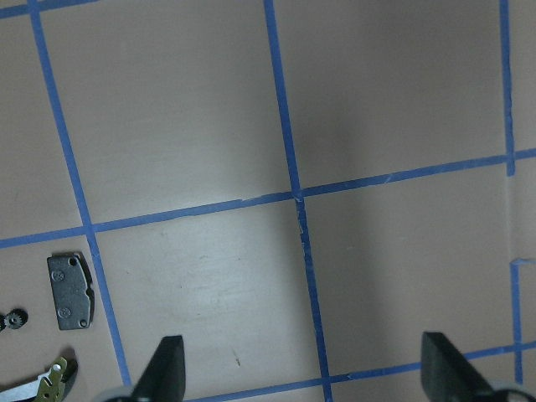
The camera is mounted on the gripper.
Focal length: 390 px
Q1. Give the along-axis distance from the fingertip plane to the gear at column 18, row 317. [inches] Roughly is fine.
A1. About 11 inches.

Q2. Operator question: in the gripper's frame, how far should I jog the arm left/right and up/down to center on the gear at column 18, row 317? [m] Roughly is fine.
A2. 0.31 meters to the left, 0.11 meters down.

